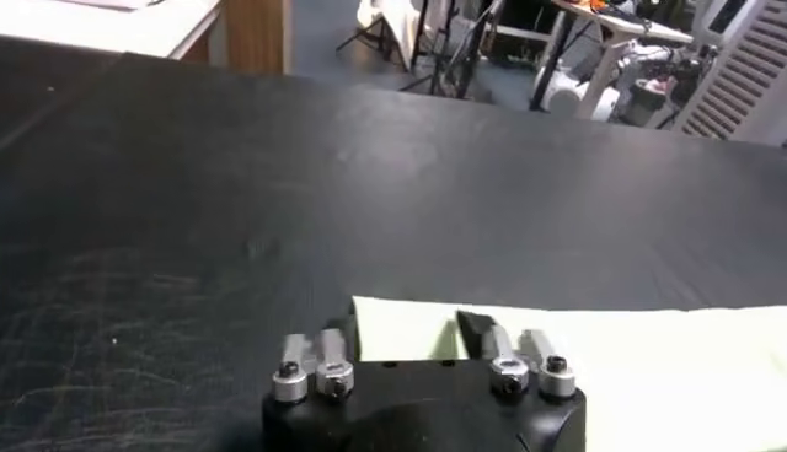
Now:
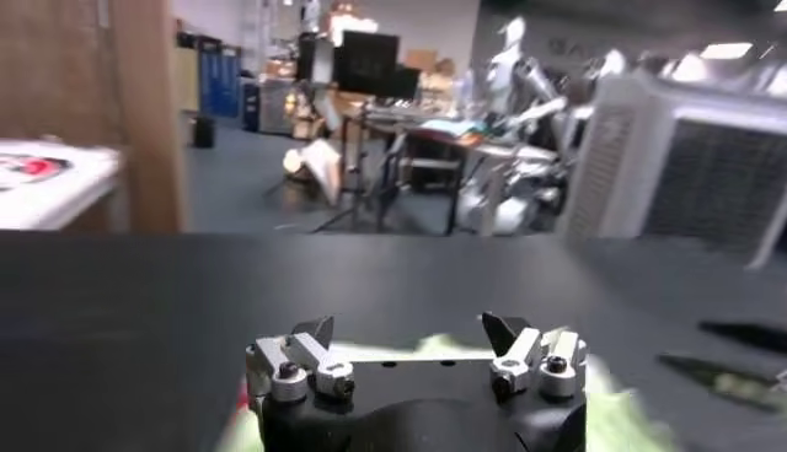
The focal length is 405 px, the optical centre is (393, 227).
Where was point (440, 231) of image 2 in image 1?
[523, 109]
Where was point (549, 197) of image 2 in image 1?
[650, 86]
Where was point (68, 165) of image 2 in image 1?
out of view
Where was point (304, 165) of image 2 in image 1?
[380, 18]
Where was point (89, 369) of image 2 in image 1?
[285, 218]
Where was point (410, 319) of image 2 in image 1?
[589, 211]
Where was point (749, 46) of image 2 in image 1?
out of view
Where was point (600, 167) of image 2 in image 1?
[758, 57]
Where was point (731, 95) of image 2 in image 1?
out of view
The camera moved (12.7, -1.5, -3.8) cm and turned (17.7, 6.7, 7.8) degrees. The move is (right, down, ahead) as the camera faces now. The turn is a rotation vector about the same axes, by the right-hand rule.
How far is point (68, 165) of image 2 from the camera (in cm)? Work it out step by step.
Match in image 1: out of view, so can't triangulate
Depth by eye ≈ 74.7 cm
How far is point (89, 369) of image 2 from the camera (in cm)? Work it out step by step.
Match in image 1: (285, 218)
Lens distortion: small
Corrected for the turn = (285, 218) rotated by (-17.7, -6.7, -7.8) degrees = (234, 368)
Parallax in x = 234 - 89 = 145 px
Pixels from centre = 234 - 393 = -159 px
Depth = (focal length * move right - pixels from centre * move ahead) / parallax = (405 * 12.7 - (-159) * (-3.8)) / 145 = (5143.5 - 604.2) / 145 = 4539.3 / 145 = 31.3 cm
